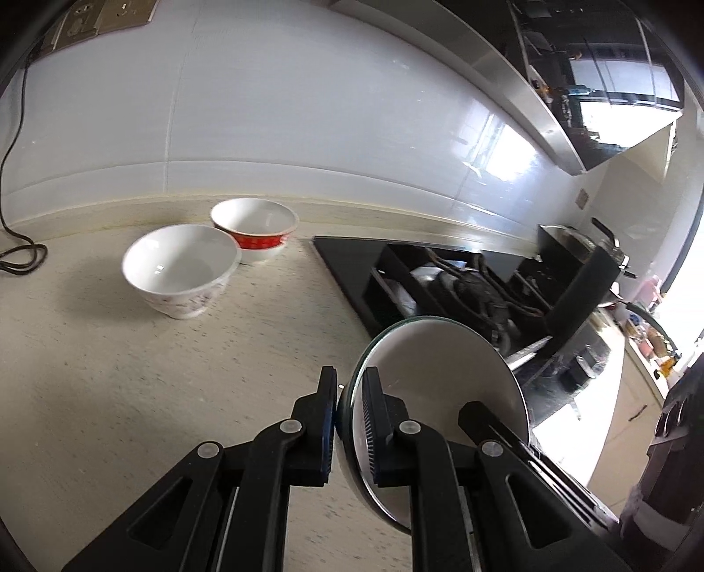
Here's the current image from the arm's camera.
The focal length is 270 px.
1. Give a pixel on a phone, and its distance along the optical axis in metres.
I don't see the phone anywhere in the frame.
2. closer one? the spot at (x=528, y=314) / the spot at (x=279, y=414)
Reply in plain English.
The spot at (x=279, y=414), by the look of it.
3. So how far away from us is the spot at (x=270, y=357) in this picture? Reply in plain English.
The depth is 0.229 metres.
